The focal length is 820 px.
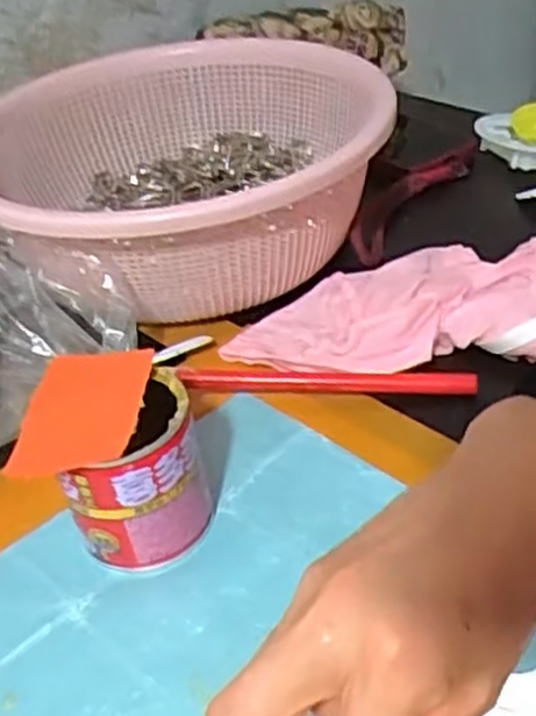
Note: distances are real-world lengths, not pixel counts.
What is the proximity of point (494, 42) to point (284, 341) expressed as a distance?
2.612ft

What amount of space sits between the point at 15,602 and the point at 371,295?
273mm

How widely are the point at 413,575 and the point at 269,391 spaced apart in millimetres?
228

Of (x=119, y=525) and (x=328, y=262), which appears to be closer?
(x=119, y=525)

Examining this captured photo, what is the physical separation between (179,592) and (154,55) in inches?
17.85

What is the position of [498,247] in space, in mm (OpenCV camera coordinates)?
(167, -80, 601)

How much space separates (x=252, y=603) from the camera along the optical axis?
352mm

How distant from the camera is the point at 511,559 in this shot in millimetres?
251

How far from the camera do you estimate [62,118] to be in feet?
2.097

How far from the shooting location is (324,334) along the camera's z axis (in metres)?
0.491

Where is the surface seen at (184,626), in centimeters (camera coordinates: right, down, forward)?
(-3.6, 11.5, 34.8)

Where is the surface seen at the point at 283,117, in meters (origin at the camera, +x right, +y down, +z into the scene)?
(0.012, -0.185, 0.646)

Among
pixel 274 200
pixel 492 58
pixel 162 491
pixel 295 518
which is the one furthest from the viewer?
pixel 492 58

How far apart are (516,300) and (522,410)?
18.7 cm

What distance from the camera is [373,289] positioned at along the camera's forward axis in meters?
0.514

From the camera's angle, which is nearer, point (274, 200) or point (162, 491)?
point (162, 491)

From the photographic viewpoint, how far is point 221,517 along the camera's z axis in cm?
39.6

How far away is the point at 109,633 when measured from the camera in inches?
13.69

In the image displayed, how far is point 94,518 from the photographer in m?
0.355

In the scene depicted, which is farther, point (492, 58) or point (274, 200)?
point (492, 58)

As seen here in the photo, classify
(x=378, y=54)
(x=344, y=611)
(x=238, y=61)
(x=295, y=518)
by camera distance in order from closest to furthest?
1. (x=344, y=611)
2. (x=295, y=518)
3. (x=238, y=61)
4. (x=378, y=54)

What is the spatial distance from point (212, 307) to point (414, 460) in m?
0.167

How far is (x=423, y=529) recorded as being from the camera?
0.257m
